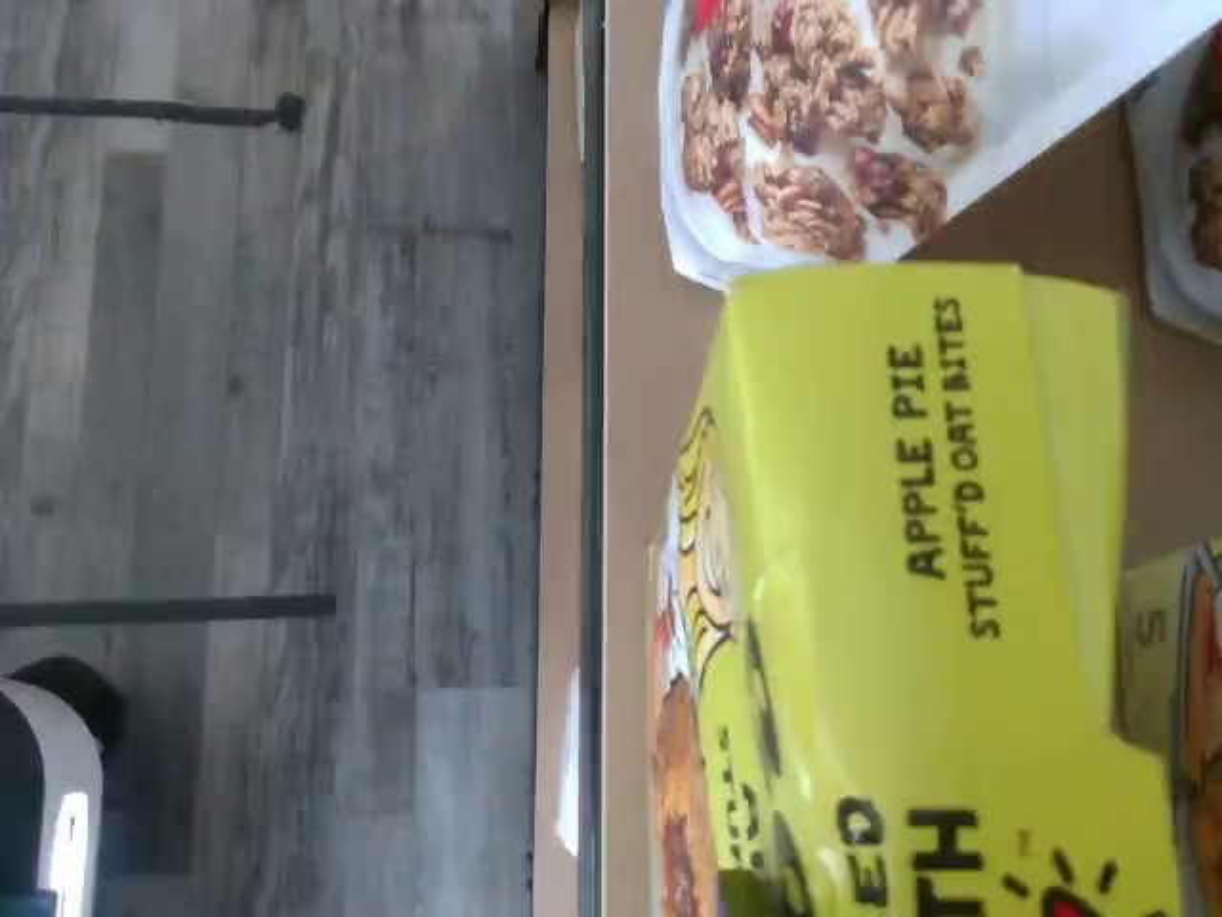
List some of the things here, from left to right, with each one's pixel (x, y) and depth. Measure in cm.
1. white granola snack bag: [791, 132], 23.3 cm
2. white granola snack bag: [1175, 119], 30.0 cm

